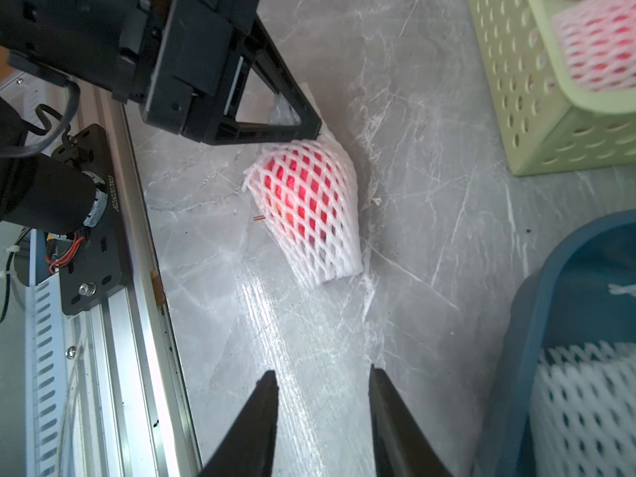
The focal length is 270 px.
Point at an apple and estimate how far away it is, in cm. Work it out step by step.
Location: (281, 183)
Edge pixels: (266, 189), (338, 200)
Span in the image = sqrt((338 - 266)**2 + (200 - 189)**2) = 73 px
Real span ~ 5.1 cm
Depth = focal length * real span / span in the image = 270 * 5.1 / 73 = 18.9 cm
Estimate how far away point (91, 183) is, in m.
0.272
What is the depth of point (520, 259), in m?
0.181
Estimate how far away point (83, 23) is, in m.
0.104
